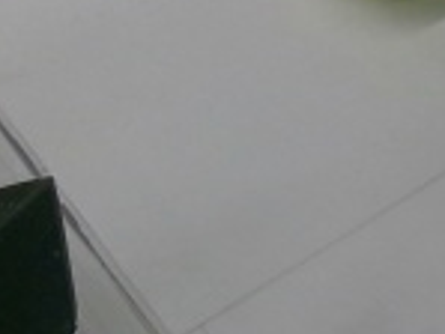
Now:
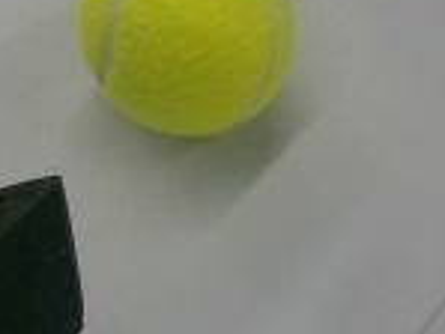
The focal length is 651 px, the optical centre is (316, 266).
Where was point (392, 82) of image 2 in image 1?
out of view
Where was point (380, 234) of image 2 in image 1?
out of view
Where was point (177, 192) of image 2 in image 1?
[388, 19]
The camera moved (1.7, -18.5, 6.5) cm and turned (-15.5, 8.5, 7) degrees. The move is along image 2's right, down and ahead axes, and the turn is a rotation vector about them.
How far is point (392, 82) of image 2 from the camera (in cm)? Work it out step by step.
Match in image 1: out of view, so can't triangulate
Estimated depth: about 25.0 cm
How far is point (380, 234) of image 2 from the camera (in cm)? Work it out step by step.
Match in image 1: out of view, so can't triangulate
Estimated depth: about 22.5 cm
